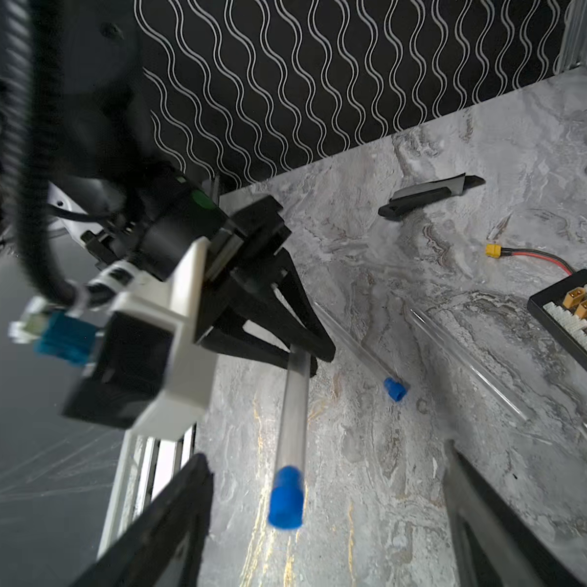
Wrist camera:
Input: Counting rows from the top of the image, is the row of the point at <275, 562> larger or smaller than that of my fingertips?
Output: Larger
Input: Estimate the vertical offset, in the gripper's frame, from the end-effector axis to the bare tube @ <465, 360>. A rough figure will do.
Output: Down 12 centimeters
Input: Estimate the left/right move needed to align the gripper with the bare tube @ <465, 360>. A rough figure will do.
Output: Right 13 centimeters
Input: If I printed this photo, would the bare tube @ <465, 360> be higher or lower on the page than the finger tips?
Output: Higher
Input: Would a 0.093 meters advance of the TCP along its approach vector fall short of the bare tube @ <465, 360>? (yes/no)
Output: Yes
